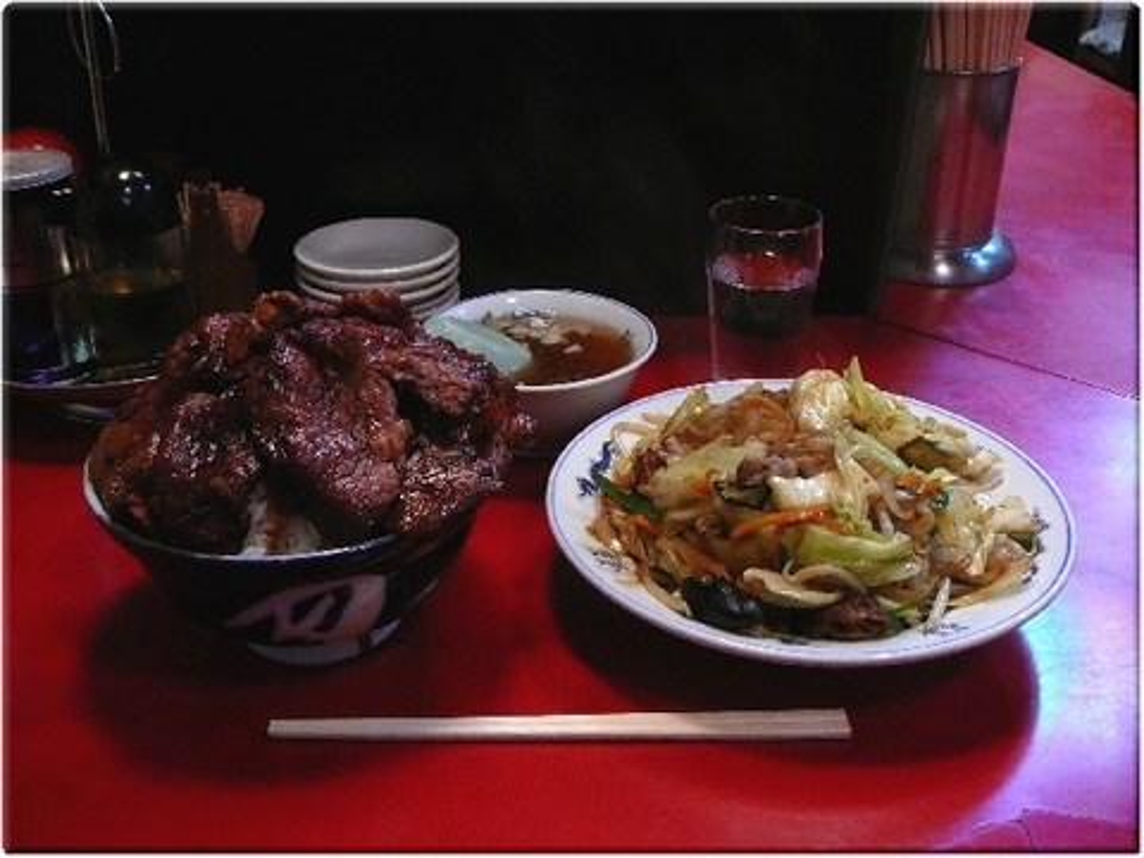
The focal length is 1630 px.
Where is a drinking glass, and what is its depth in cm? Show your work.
Pixel: (761, 284)
Opposite edges: (751, 377), (771, 196)
Span in the image = √((771 − 751)² + (377 − 196)²) = 182 px
Physical span ≈ 9.5 cm
Distance from the camera = focal length × physical span ÷ span in the image = 1630 × 9.5 ÷ 182 = 85.1 cm
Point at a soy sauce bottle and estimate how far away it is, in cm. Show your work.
Pixel: (132, 265)
Opposite edges: (122, 158), (139, 375)
Span in the image = √((139 − 122)² + (375 − 158)²) = 218 px
Physical span ≈ 10.9 cm
Distance from the camera = focal length × physical span ÷ span in the image = 1630 × 10.9 ÷ 218 = 81.5 cm
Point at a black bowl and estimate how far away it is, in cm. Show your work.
Pixel: (299, 589)
Opposite edges: (103, 527), (427, 594)
Span in the image = √((427 − 103)² + (594 − 527)²) = 331 px
Physical span ≈ 12.2 cm
Distance from the camera = focal length × physical span ÷ span in the image = 1630 × 12.2 ÷ 331 = 60.1 cm
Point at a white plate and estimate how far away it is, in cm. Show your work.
Pixel: (804, 651)
Opposite edges: (551, 523), (1066, 580)
Span in the image = √((1066 − 551)² + (580 − 523)²) = 518 px
Physical span ≈ 20.8 cm
Distance from the camera = focal length × physical span ÷ span in the image = 1630 × 20.8 ÷ 518 = 65.5 cm
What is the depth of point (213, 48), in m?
0.928
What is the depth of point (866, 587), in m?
0.648
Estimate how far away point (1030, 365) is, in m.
0.909
